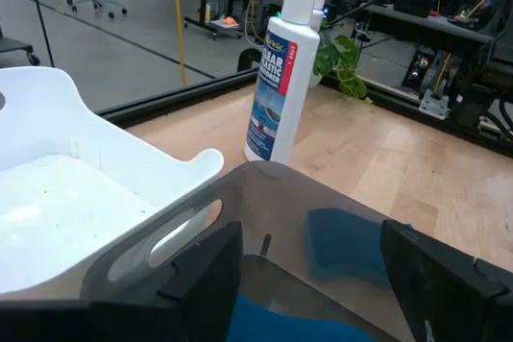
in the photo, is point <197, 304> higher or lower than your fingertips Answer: lower
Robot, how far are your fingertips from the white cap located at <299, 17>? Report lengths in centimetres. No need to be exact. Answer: 22 centimetres
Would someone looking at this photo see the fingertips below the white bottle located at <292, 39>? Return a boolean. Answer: true
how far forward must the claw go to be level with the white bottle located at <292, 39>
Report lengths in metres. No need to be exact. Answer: 0.19 metres
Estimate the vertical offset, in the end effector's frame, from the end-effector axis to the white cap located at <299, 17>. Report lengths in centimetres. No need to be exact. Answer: up by 9 centimetres
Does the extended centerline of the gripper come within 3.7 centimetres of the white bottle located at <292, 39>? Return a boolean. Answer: false
